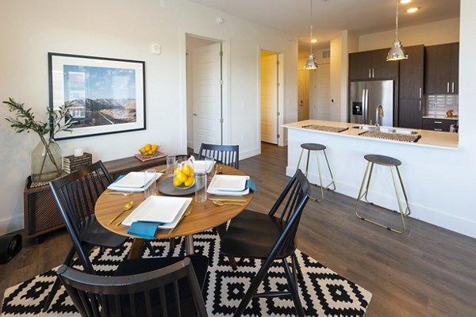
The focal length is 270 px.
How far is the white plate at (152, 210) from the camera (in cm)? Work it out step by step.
Opposite edges: (121, 224), (192, 198)
Real size ~ 40.8 cm
Size in pixels = sqrt((192 - 121)**2 + (224 - 198)**2) = 76 px
Distance = focal length * real size / size in pixels = 270 * 40.8 / 76 = 144.9 cm
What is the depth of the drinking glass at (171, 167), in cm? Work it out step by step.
Opposite edges: (171, 155), (170, 176)
Real size ~ 16.8 cm
Size in pixels = sqrt((171 - 170)**2 + (176 - 155)**2) = 21 px
Distance = focal length * real size / size in pixels = 270 * 16.8 / 21 = 216.0 cm
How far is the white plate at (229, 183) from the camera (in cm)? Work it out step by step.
Opposite edges: (210, 182), (246, 183)
Real size ~ 25.1 cm
Size in pixels = sqrt((246 - 210)**2 + (183 - 182)**2) = 36 px
Distance = focal length * real size / size in pixels = 270 * 25.1 / 36 = 188.2 cm
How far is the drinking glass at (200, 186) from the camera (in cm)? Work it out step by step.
Opposite edges: (201, 172), (201, 202)
Real size ~ 18.0 cm
Size in pixels = 202 - 172 = 30 px
Distance = focal length * real size / size in pixels = 270 * 18.0 / 30 = 162.0 cm
